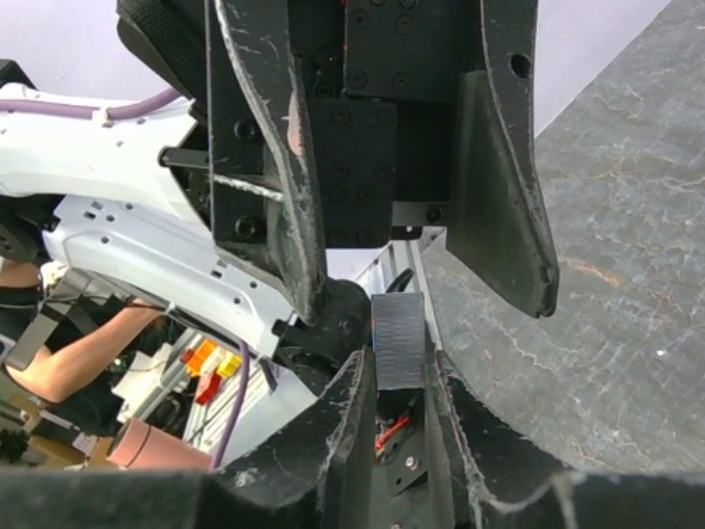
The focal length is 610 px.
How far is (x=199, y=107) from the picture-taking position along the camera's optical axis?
31.0 centimetres

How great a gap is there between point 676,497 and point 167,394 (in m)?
1.475

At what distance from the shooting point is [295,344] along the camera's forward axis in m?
0.474

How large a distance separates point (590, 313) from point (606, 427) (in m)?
0.099

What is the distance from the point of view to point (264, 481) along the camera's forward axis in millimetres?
72

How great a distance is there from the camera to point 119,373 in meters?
1.471

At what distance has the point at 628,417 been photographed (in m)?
0.356

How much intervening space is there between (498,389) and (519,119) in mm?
340

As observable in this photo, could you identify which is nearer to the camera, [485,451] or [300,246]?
[485,451]

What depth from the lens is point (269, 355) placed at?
49.0 centimetres

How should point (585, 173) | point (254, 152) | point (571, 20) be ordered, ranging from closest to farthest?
point (254, 152) < point (585, 173) < point (571, 20)

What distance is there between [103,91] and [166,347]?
89.1 cm

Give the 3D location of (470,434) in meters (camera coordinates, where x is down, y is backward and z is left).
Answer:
(0.026, -0.089, -0.018)

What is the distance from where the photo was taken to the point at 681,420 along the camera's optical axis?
32.4 centimetres

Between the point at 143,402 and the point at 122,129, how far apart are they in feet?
3.804

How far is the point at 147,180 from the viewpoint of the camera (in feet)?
1.184

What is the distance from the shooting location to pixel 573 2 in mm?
673

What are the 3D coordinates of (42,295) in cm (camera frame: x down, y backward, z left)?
(4.1, -82.5, 40.2)

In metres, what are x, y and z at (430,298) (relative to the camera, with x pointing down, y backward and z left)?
(0.037, -0.654, -0.086)

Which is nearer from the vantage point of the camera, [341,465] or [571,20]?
[341,465]

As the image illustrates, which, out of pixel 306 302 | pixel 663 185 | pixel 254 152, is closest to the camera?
pixel 306 302

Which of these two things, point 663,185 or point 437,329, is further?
point 437,329

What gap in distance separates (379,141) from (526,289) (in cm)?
8.0
